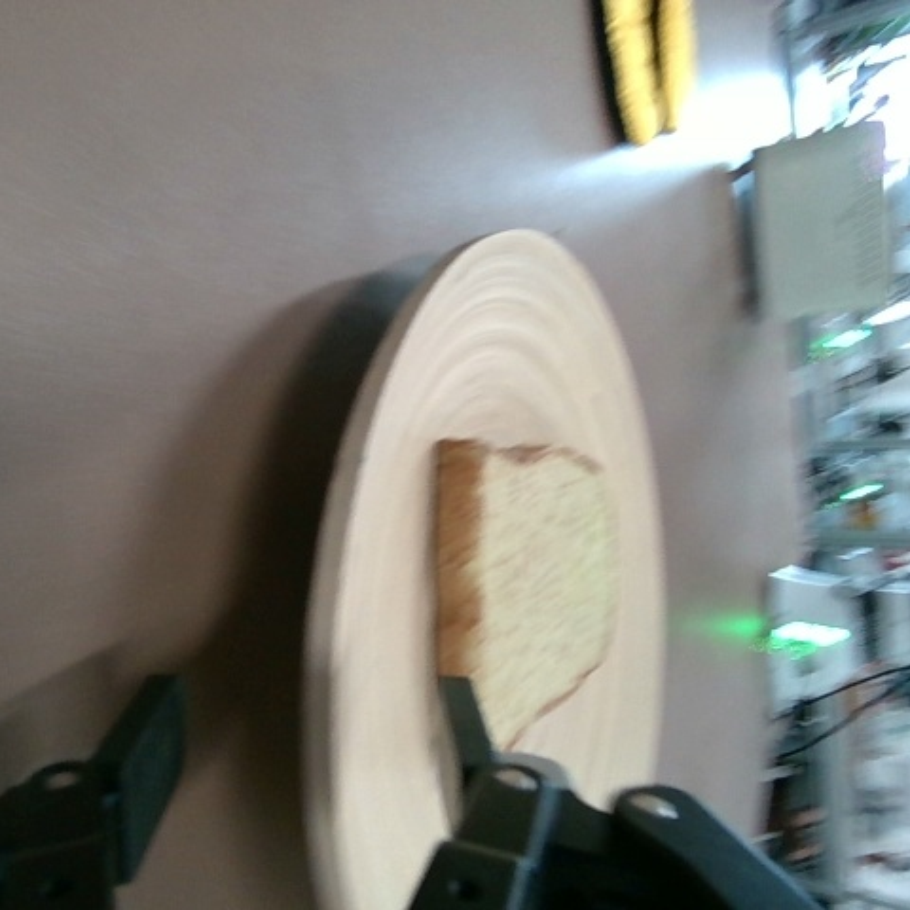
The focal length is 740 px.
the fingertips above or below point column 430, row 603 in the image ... below
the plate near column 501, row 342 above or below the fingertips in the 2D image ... above
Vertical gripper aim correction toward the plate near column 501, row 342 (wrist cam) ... up
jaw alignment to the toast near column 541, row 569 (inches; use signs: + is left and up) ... -3.4, 0.3
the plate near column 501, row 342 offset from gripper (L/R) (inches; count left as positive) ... -2.6
